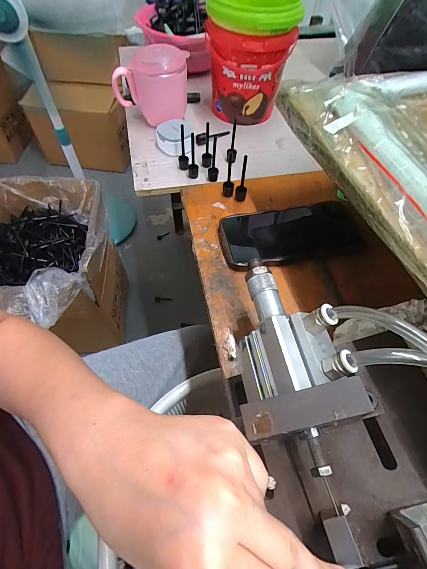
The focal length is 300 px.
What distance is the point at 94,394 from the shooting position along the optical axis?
0.182m

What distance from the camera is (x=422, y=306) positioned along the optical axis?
0.251 metres

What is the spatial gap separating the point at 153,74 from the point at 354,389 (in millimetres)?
467

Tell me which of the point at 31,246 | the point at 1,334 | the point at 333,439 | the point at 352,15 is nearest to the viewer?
the point at 333,439

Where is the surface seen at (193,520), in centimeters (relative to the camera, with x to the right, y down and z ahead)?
(-0.8, 9.5, 12.0)

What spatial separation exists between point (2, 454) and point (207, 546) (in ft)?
0.903

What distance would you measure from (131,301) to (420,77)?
103.7 centimetres

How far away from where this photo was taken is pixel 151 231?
1.314 metres

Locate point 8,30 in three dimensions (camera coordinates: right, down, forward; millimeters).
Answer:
(-478, -592, 688)

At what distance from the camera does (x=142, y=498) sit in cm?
13.0

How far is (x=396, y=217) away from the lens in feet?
0.651

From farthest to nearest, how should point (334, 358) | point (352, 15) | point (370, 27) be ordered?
point (352, 15) > point (370, 27) > point (334, 358)

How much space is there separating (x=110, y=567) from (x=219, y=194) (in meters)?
0.470

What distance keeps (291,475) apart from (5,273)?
33.43 inches

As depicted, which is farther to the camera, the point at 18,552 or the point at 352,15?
the point at 352,15

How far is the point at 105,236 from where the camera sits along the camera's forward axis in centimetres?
69.3

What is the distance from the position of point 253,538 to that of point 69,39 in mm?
1612

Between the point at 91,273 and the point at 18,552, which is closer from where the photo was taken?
the point at 18,552

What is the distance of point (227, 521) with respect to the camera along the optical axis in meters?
0.119

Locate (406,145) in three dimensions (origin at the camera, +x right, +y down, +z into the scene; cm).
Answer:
(15.0, -10.8, 23.0)

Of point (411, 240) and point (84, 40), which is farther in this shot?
point (84, 40)

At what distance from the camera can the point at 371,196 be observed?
0.702 ft

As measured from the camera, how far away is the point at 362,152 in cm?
23.4
